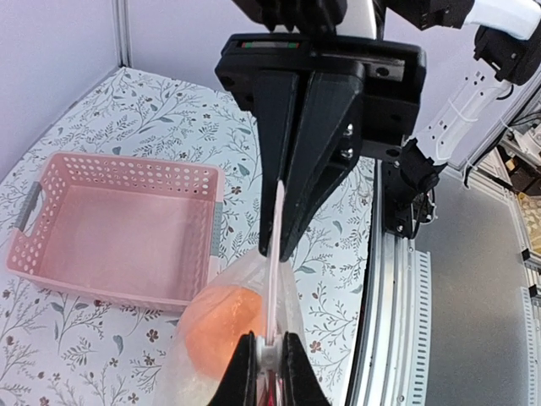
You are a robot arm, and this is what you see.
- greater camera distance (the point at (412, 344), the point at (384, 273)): the point at (384, 273)
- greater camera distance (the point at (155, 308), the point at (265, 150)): the point at (155, 308)
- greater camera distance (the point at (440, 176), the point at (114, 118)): the point at (440, 176)
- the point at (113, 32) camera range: 61.0 cm
